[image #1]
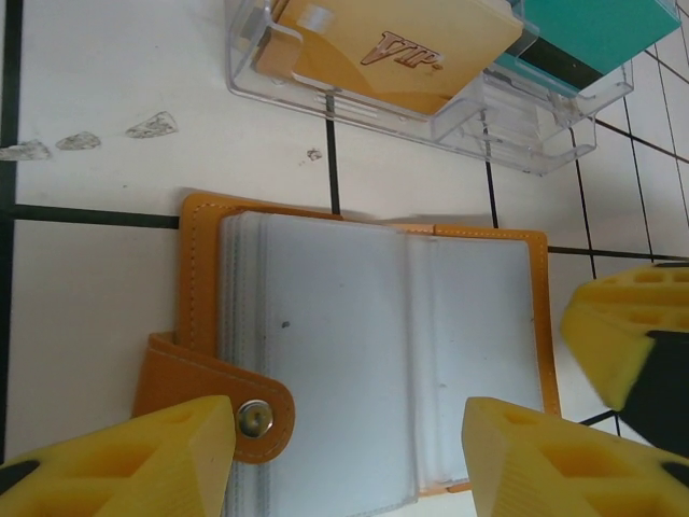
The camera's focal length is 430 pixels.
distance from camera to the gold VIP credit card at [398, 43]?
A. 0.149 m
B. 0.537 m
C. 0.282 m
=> A. 0.149 m
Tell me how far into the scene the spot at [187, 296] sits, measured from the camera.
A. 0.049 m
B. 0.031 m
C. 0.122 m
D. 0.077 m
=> C. 0.122 m
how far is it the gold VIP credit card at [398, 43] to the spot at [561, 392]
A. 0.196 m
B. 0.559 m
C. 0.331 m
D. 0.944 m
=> A. 0.196 m
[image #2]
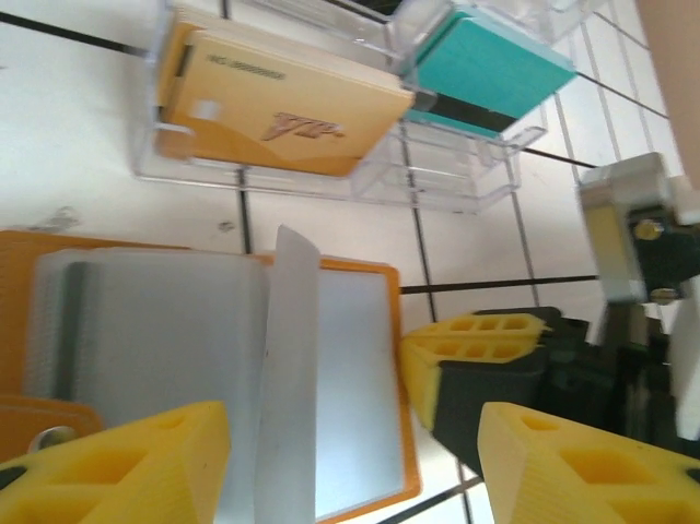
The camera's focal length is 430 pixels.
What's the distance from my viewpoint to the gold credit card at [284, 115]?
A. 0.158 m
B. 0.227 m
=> A. 0.158 m
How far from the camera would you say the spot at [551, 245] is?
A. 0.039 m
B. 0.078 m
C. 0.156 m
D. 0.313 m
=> D. 0.313 m
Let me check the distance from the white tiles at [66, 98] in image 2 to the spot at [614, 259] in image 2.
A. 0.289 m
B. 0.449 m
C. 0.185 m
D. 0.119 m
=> C. 0.185 m
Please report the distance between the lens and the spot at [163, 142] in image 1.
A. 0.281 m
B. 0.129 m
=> B. 0.129 m
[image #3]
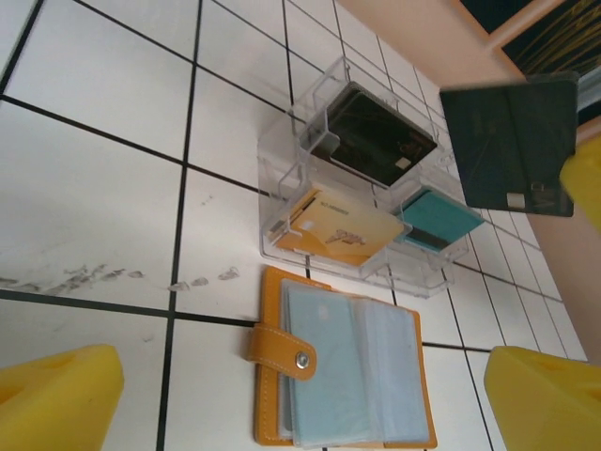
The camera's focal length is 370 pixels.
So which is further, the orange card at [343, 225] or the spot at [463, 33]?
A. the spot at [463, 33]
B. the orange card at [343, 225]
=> A. the spot at [463, 33]
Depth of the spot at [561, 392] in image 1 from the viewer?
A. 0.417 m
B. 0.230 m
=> B. 0.230 m
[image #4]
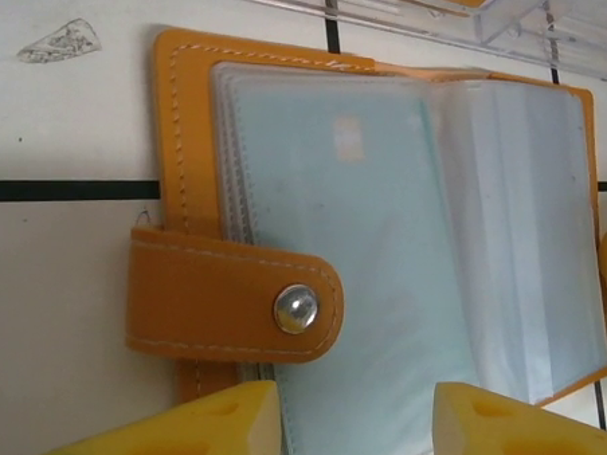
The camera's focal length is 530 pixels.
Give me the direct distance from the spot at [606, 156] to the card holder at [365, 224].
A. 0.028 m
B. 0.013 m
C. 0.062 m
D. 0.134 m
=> D. 0.134 m
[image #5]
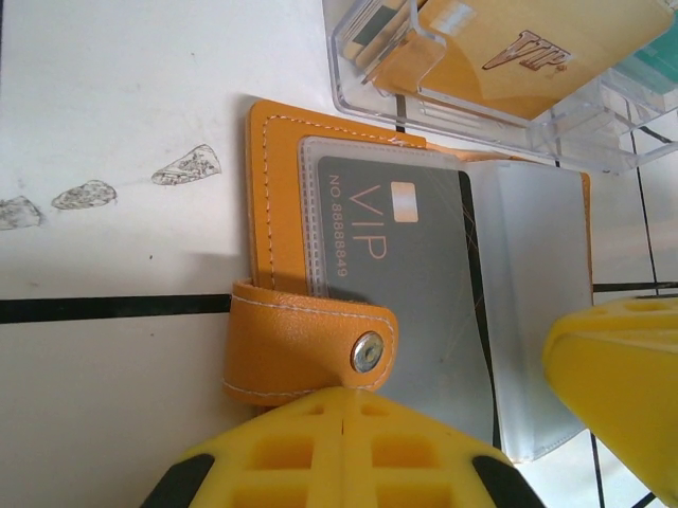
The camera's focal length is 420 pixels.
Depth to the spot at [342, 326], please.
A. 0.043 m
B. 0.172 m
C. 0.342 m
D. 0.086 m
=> D. 0.086 m
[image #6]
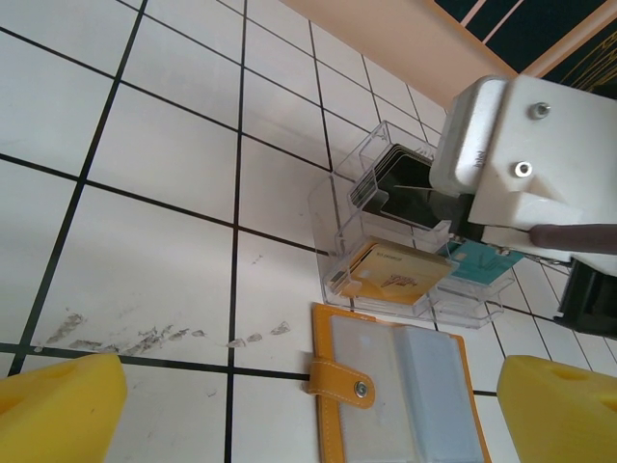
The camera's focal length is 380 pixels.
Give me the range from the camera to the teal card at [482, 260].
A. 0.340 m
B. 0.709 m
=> A. 0.340 m
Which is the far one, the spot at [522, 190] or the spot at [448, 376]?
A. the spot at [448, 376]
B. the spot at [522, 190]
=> A. the spot at [448, 376]
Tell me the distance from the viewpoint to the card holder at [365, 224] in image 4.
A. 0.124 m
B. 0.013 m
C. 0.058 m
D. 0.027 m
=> A. 0.124 m
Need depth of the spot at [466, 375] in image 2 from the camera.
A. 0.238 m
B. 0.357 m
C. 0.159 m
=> C. 0.159 m
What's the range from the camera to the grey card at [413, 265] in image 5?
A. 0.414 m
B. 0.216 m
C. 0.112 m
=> C. 0.112 m
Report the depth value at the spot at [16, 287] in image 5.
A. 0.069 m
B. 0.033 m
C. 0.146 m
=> A. 0.069 m
